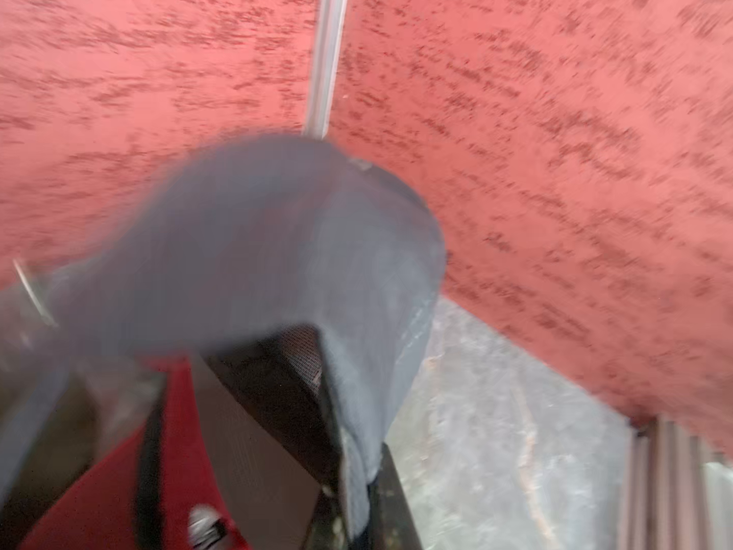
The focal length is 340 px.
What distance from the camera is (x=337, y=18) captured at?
578 millimetres

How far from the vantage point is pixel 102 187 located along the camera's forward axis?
1.451 ft

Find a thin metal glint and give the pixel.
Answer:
(32,291)

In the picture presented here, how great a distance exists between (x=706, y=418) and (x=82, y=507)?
2.349 feet

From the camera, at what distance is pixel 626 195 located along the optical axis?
0.45m

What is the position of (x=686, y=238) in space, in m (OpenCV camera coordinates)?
(0.392, -0.042, 0.430)

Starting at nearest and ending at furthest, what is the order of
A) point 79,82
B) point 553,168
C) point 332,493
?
point 332,493
point 79,82
point 553,168

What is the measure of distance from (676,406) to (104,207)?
846 millimetres

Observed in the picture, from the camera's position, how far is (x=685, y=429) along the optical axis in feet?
1.69

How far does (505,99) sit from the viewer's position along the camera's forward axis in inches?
19.19

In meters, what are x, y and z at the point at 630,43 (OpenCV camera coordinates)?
(0.299, -0.247, 0.392)

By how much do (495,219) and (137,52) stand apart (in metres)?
0.53

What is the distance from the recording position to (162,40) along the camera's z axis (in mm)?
409

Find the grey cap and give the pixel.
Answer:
(269, 260)

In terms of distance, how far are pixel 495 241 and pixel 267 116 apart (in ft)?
1.45

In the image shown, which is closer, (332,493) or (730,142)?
(332,493)

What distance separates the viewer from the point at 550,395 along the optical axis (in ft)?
1.66

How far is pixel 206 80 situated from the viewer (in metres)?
0.48

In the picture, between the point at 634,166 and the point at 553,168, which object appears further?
the point at 553,168
